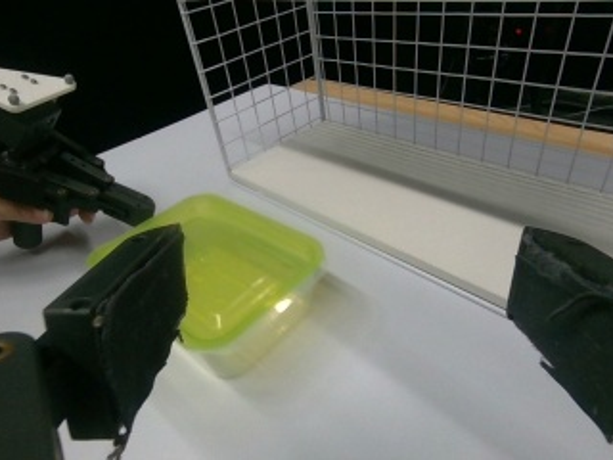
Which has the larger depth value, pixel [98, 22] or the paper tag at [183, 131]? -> I can't spot any paper tag.
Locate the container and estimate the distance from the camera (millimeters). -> [217, 259], 354 mm
